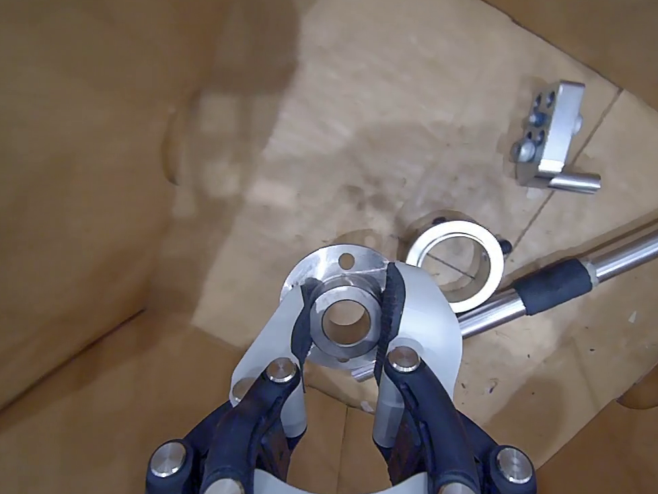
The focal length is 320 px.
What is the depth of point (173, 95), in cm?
13.3
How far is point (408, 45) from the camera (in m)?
0.14
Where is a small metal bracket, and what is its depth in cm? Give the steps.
Location: (550, 136)
Edges: (542, 91), (558, 189)
Apparent span = √((558 − 542)² + (189 − 91)²) = 99 px
Physical span ≈ 4.2 cm
Depth = focal length × physical span ÷ apparent span = 320 × 4.2 ÷ 99 = 13.6 cm
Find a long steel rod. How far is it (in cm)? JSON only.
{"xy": [648, 247], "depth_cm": 14.5}
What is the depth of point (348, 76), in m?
0.14
